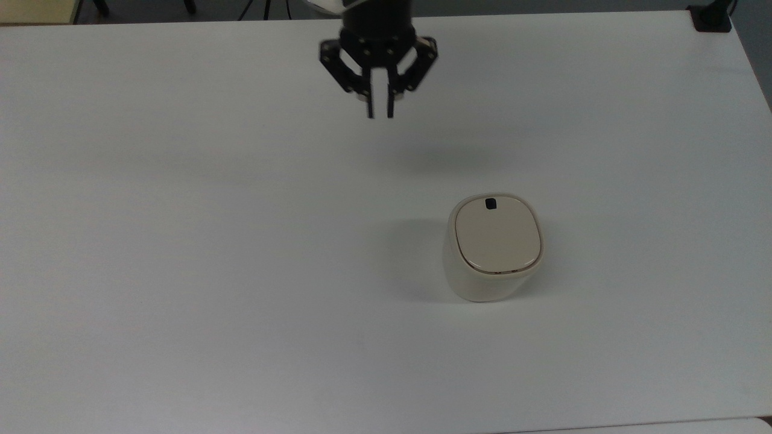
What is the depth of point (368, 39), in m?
0.55
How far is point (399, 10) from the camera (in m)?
0.53
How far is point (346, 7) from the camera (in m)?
0.48
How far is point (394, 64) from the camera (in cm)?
59.7
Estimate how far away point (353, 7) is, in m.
0.53
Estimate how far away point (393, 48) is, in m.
0.58
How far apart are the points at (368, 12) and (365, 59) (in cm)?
6.8
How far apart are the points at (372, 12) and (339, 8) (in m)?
0.06
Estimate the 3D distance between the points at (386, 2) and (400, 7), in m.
0.02
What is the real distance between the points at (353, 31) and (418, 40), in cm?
8.0
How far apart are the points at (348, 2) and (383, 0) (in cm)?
5.3
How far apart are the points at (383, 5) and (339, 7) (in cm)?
6.1
